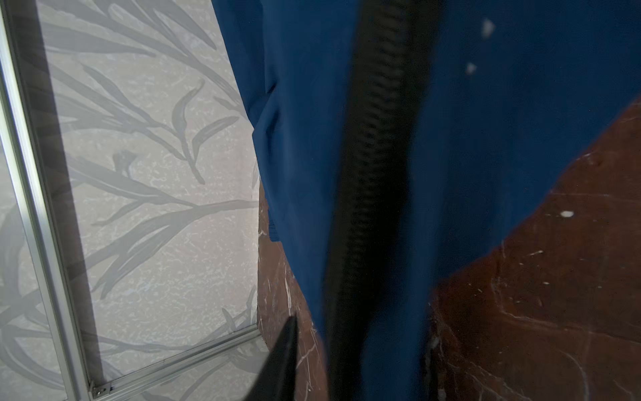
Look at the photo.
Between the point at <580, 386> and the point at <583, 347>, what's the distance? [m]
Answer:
0.024
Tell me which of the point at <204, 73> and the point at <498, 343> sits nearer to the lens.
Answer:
point at <498, 343>
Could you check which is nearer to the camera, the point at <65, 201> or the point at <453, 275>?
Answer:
point at <453, 275>
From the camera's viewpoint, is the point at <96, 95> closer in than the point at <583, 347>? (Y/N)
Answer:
N
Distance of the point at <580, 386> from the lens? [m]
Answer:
0.139
